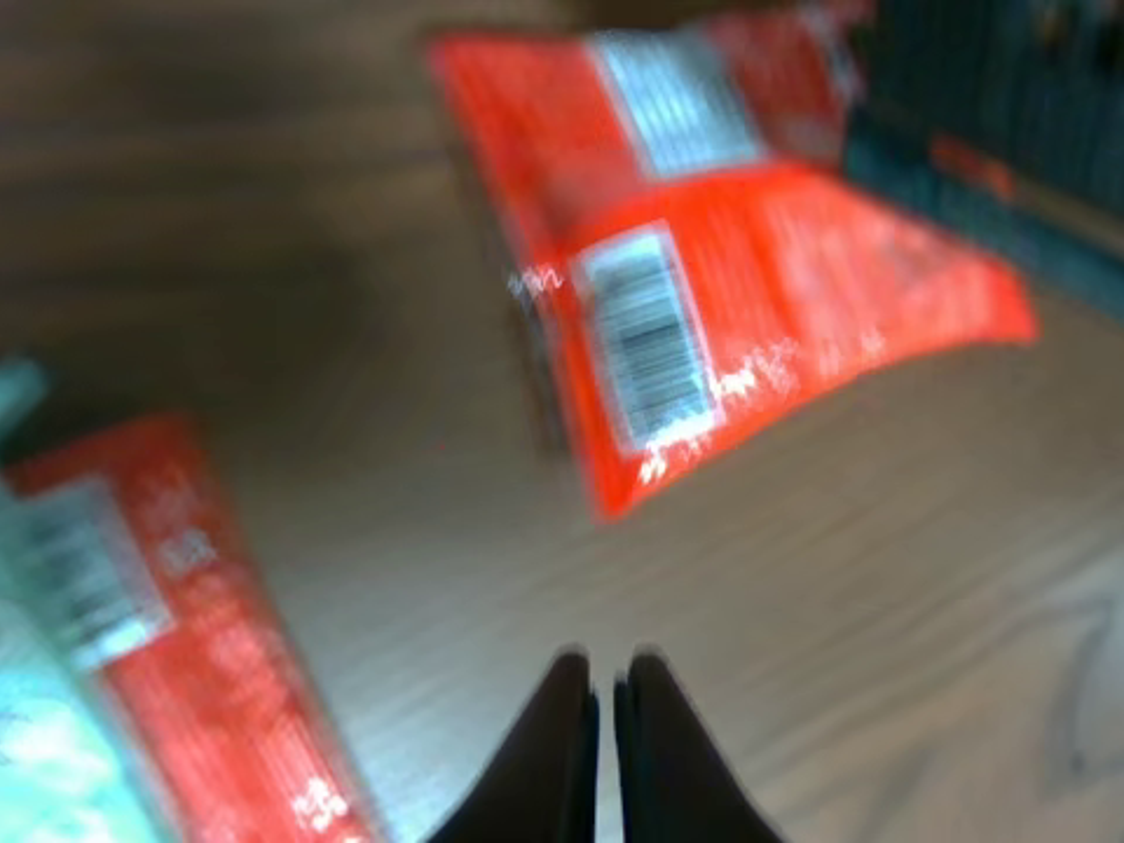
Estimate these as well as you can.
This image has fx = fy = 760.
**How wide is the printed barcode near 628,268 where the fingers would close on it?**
0.020 m

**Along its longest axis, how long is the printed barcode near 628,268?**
0.044 m

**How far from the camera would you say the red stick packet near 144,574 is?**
0.142 m

